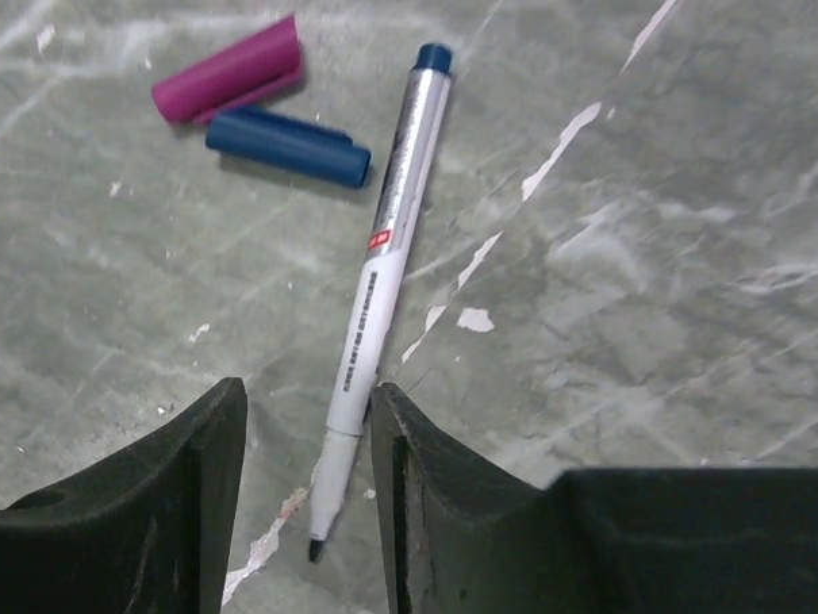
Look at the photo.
If someone looks at a mirrored copy of this photo, which side, right or left, should they search for the blue cap at [254, 134]?

Right

Want the blue cap at [254, 134] farther from the image centre? Push it from which side, right or left?

Right

